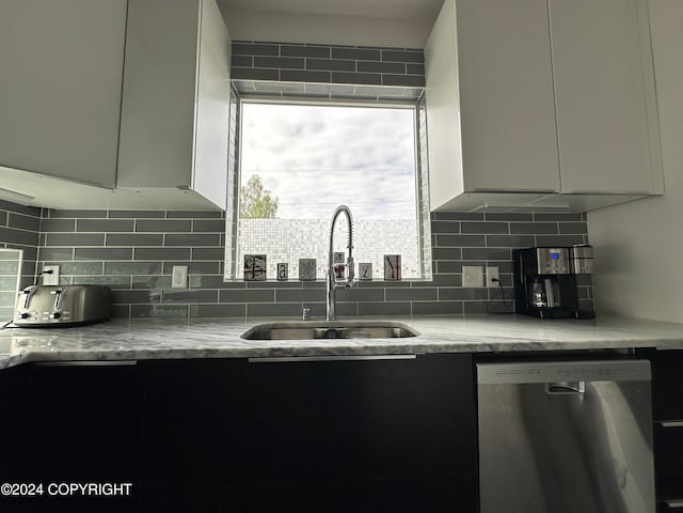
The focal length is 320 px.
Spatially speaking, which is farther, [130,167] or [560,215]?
[560,215]

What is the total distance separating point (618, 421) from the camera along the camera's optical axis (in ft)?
3.16

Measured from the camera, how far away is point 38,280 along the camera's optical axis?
1.52m

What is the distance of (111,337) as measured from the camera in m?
1.06

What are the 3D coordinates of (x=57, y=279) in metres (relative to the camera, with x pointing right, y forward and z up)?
(-1.37, 1.52, -0.11)

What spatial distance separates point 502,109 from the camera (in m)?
1.34

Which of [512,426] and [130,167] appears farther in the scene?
[130,167]

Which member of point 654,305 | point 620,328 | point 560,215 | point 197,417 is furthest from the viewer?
point 560,215

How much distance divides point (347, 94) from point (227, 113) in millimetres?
679

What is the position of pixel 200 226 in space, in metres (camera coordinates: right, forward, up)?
(-0.72, 1.61, 0.15)

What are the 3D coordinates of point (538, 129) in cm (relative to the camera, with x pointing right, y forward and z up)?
(84, 135, 54)

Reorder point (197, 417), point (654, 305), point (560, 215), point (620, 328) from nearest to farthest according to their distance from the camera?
1. point (197, 417)
2. point (620, 328)
3. point (654, 305)
4. point (560, 215)

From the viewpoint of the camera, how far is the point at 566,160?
4.44 feet

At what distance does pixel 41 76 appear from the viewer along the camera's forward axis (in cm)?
102

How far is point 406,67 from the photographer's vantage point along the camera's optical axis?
5.77 feet

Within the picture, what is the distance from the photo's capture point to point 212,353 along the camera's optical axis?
0.89 m

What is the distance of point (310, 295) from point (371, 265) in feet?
1.20

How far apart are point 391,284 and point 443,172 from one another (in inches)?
24.1

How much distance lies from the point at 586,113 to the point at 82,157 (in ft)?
6.65

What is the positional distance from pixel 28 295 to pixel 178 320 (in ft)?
1.81

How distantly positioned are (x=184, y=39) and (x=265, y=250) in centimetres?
98

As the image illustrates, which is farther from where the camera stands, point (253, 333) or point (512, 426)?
point (253, 333)

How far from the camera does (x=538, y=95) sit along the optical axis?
1358mm
